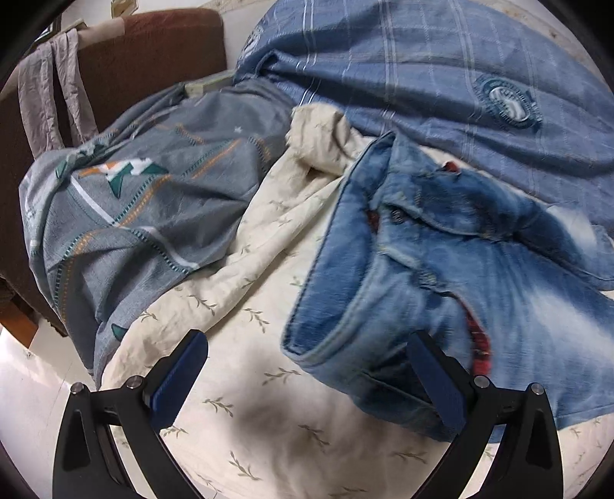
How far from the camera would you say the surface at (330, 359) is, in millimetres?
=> 125
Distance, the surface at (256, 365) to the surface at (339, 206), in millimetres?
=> 145
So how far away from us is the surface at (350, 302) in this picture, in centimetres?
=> 14.7
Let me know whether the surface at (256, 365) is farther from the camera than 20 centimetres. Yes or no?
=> no
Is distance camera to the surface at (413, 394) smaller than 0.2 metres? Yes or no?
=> yes
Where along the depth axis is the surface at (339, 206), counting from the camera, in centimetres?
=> 19.9
